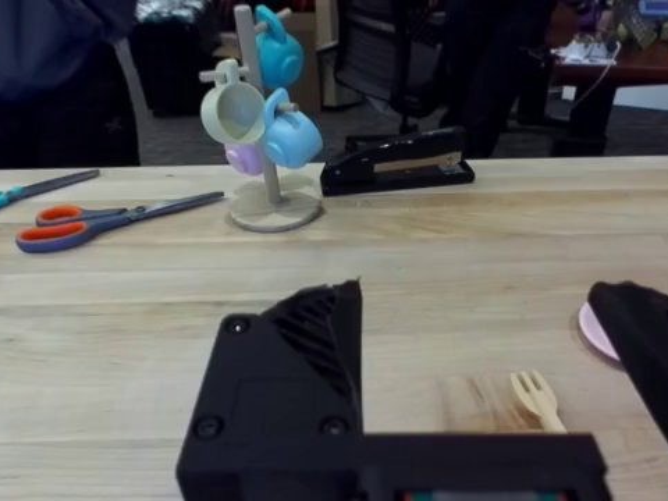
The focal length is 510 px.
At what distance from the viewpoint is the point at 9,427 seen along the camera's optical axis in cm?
35.2

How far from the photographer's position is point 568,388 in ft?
1.152

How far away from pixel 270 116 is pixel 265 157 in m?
0.052

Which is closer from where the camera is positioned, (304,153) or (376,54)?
(304,153)

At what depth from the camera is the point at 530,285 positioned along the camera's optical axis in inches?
17.51

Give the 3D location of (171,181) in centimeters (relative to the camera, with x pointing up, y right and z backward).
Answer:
(8.5, -20.0, -64.0)

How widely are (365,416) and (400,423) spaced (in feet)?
0.079

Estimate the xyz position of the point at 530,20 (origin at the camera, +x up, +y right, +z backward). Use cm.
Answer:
(64.1, 54.8, -138.8)

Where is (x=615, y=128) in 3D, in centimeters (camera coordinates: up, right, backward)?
(66.6, 154.2, -269.7)

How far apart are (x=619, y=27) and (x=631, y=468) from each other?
149.0cm

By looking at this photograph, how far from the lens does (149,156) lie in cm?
259.3

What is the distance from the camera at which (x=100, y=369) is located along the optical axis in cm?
39.1

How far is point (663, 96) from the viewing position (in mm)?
2883

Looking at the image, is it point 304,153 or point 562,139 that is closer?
point 304,153

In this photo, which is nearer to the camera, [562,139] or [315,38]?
[562,139]

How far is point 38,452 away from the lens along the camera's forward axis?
33.4cm

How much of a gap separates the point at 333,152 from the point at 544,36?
1.414m

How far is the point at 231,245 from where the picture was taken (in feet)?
1.700

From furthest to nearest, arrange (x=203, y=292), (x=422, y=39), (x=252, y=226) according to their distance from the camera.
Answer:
(x=422, y=39)
(x=252, y=226)
(x=203, y=292)

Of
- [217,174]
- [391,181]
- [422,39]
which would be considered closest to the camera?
[391,181]

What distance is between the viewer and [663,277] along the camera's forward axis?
44.4 cm

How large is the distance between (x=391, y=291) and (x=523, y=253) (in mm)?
142

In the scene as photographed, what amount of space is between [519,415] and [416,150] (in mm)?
338
